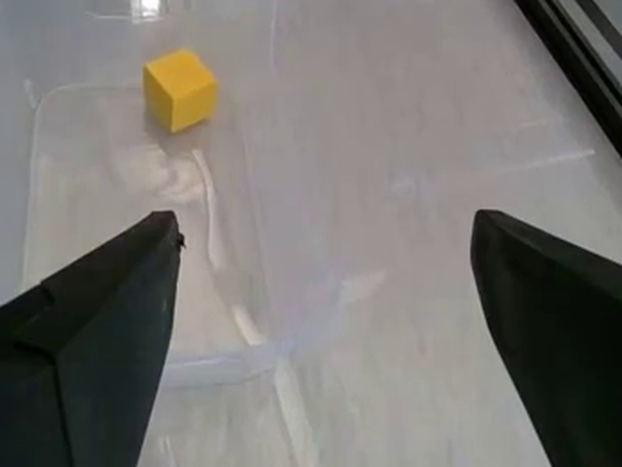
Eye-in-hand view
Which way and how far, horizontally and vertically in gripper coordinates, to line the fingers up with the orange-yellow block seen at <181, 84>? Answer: Left: 59 mm / down: 24 mm
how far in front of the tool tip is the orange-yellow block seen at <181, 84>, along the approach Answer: 217 mm
